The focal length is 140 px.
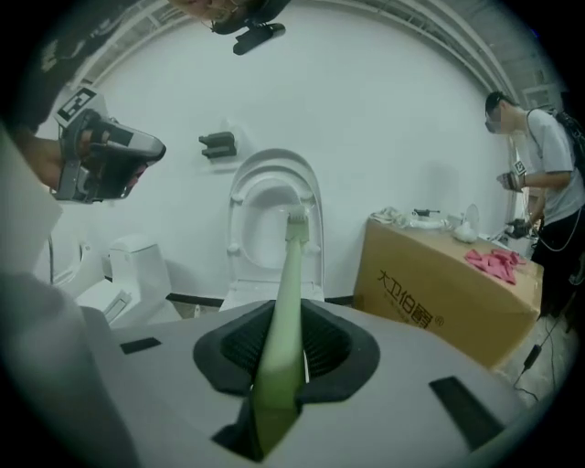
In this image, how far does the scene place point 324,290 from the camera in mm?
862

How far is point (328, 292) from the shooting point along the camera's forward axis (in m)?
0.868

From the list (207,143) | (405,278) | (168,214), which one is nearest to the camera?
(405,278)

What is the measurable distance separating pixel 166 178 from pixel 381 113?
138.7cm

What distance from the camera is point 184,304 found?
79.8 centimetres

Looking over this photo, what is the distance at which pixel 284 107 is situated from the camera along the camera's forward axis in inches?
23.17

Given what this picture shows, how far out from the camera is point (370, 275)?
0.699m

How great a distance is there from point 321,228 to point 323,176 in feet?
1.209

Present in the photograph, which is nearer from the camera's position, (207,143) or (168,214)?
(207,143)

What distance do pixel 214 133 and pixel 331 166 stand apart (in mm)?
623

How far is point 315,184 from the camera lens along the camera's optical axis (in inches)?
18.60

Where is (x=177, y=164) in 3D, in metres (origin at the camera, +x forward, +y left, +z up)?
(0.629, 0.668, 0.386)

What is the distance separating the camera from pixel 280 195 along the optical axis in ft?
1.716

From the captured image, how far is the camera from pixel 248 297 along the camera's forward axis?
468 millimetres

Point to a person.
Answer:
[538, 174]

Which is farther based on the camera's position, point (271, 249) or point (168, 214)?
point (168, 214)

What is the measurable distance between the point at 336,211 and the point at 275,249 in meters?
0.420

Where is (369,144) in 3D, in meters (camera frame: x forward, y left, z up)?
(0.663, -0.455, 0.498)
